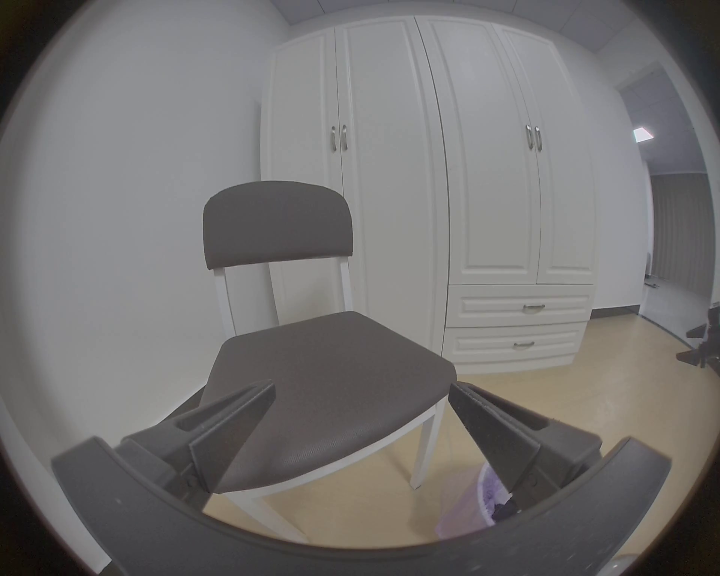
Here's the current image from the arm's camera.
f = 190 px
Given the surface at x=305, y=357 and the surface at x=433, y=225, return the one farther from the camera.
surface at x=433, y=225
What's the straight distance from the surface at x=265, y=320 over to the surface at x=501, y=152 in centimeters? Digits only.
147.1
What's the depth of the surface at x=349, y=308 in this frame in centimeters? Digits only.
58.1
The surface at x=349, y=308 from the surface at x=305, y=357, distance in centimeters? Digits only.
26.5
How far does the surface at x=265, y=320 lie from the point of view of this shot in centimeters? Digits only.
114.4
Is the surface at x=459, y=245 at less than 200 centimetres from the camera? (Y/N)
Y
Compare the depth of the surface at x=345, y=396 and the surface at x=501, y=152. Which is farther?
surface at x=501, y=152
